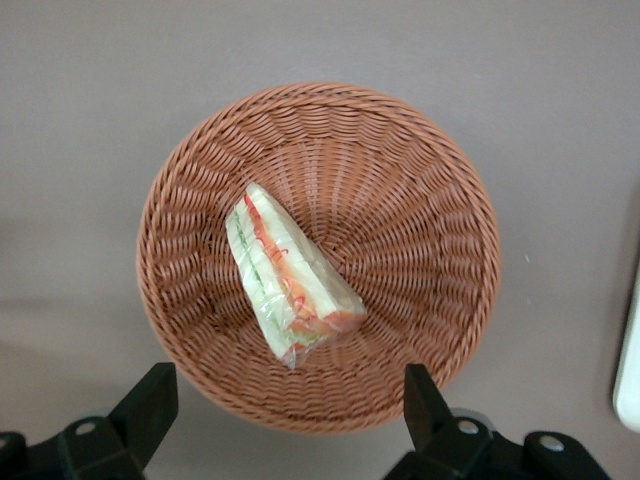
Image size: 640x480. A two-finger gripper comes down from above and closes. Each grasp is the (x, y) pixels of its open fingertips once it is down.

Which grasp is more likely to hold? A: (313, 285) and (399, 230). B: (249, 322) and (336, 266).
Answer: B

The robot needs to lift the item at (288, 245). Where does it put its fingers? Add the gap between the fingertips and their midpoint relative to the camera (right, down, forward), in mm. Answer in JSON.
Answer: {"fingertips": [[244, 316], [331, 256]], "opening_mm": 75, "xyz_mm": [-25, 29, 270]}

